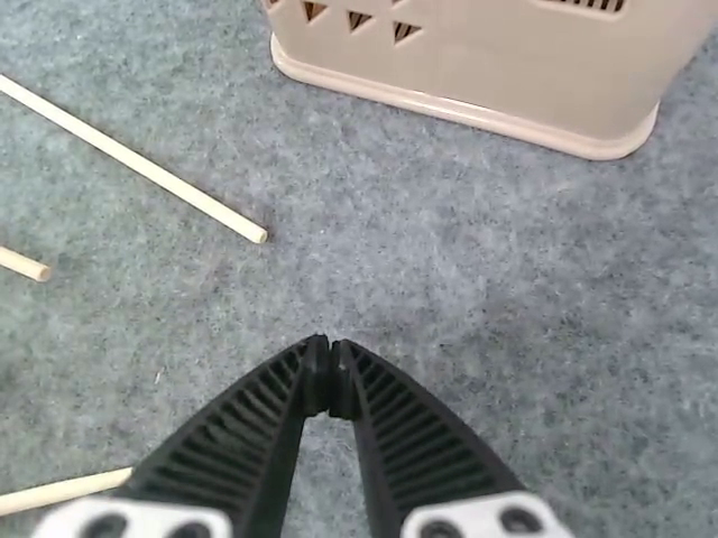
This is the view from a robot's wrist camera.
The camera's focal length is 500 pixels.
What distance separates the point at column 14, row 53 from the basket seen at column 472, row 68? About 0.198 metres
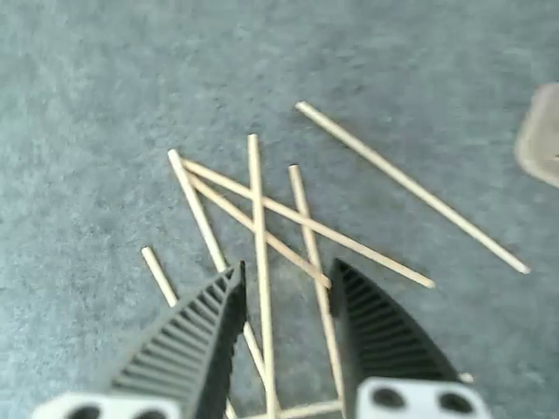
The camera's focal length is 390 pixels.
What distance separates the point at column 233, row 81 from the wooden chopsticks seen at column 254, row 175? About 0.068 metres
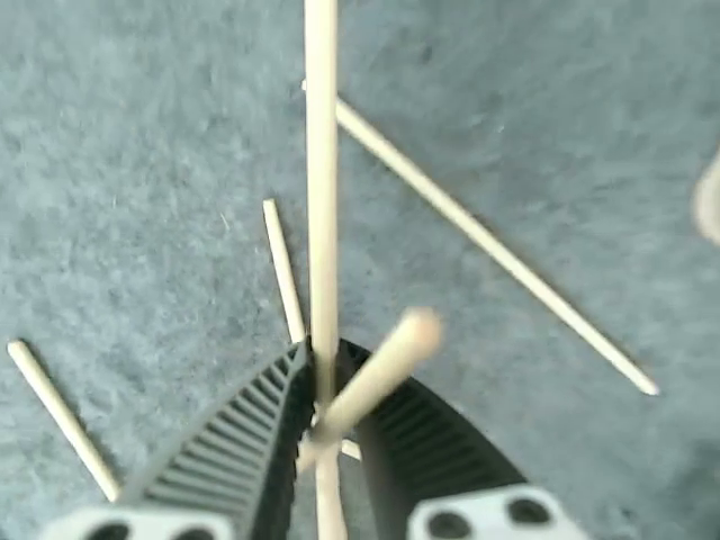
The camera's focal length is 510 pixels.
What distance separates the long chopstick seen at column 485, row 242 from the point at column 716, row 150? About 0.100 metres
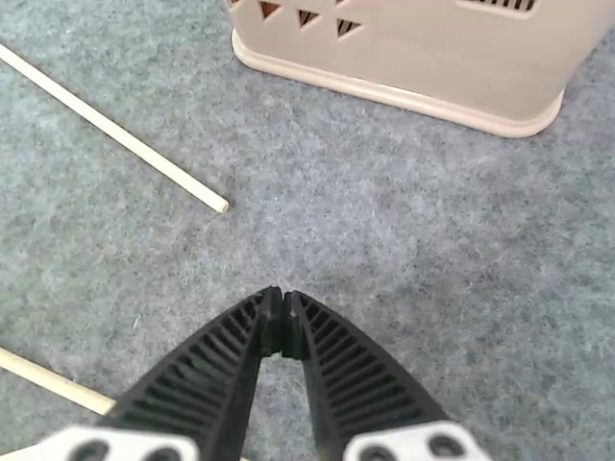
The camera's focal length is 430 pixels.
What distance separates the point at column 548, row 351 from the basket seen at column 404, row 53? About 0.117 metres
